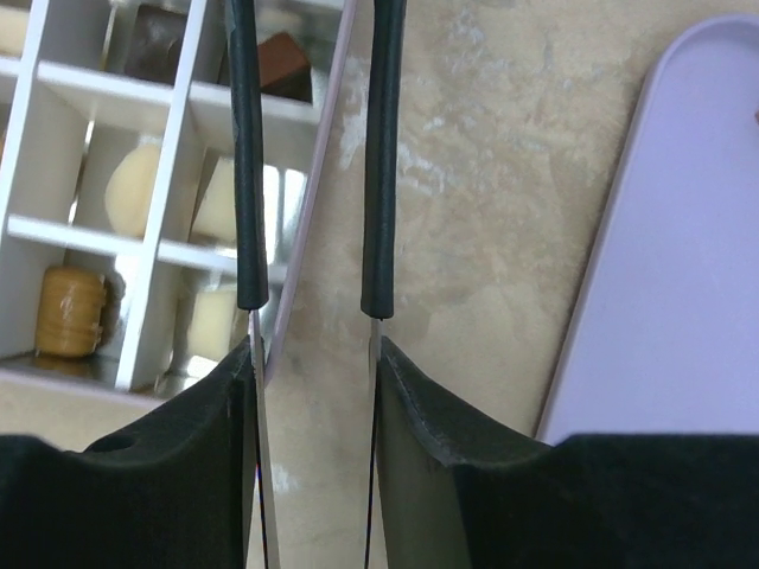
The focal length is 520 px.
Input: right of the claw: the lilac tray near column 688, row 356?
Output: yes
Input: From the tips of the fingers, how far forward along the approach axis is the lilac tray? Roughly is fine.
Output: Roughly 3 cm ahead of the tips.
